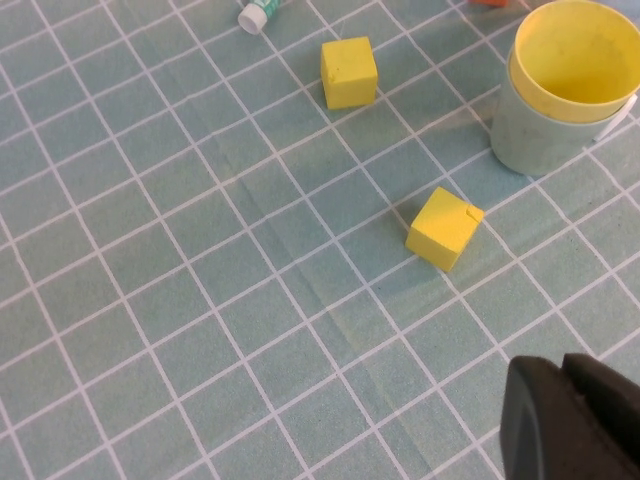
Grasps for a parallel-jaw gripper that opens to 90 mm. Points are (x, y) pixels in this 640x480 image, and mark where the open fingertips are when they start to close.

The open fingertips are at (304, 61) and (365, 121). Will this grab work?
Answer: Yes

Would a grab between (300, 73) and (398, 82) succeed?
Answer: Yes

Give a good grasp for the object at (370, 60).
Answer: [[310, 90], [385, 77]]

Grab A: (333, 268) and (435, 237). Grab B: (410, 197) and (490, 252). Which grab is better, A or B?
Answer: B

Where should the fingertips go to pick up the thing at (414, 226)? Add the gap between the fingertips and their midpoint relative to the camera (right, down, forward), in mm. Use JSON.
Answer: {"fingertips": [[404, 213], [478, 258]], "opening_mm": 58, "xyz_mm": [80, -8, 411]}

